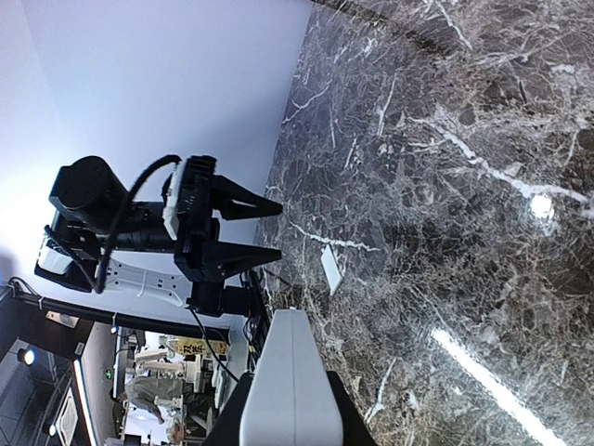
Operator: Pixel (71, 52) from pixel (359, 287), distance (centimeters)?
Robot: 85.5 cm
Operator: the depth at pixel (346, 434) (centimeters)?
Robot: 6.3 cm
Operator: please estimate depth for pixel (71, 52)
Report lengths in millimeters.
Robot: 603 mm
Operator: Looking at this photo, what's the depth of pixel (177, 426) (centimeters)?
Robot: 286.9 cm
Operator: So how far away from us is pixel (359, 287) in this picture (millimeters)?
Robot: 297 mm
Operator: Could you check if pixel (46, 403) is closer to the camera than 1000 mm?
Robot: no
